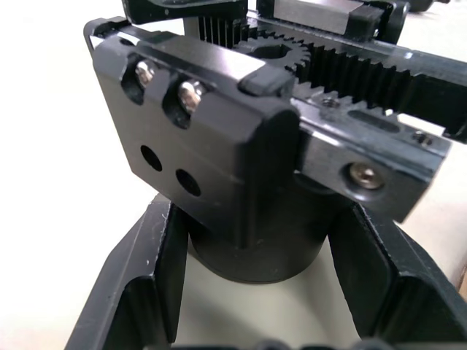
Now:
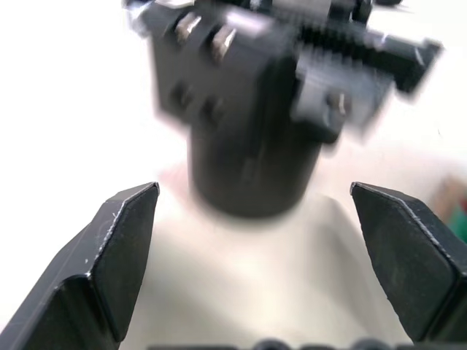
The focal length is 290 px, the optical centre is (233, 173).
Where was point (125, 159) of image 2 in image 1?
[124, 200]
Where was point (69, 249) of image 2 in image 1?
on the gripper
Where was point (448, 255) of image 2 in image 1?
on the gripper
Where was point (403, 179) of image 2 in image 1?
[438, 234]
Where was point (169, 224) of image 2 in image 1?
hidden
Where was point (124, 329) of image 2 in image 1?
on the gripper
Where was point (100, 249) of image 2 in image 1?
on the gripper
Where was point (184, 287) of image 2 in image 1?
out of view
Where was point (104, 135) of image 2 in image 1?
[103, 169]
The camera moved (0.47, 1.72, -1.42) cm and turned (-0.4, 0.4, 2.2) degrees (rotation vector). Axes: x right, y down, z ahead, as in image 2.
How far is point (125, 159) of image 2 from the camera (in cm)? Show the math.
In image 1: (124, 200)
Lens distortion: small
With the camera's turn undone = (124, 200) rotated by (0.4, -0.4, -2.2) degrees = (123, 202)
Shift in y = 202 − 159 = 43 px
Pixels from centre = 202 − 173 = 29 px
Depth = (focal length × move down − pixels from centre × move ahead) / shift = (290 × 1.72 − 29 × (-1.42)) / 43 = (498.8 − (-41.18)) / 43 = 539.98 / 43 = 12.6 cm
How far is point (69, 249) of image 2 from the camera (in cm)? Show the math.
In image 1: it moves with the camera, so can't triangulate
Depth ≈ 6.2 cm
